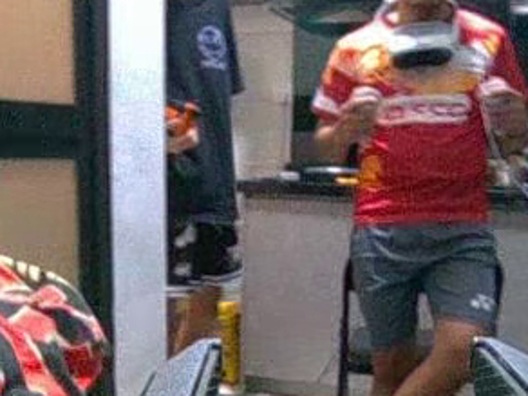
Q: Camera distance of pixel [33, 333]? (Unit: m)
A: 0.404 metres
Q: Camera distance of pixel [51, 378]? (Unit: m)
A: 0.391 metres
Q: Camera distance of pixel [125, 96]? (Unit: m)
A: 1.415 metres
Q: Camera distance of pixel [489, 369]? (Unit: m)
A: 0.106 metres
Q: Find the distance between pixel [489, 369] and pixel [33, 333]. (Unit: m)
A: 0.343 metres
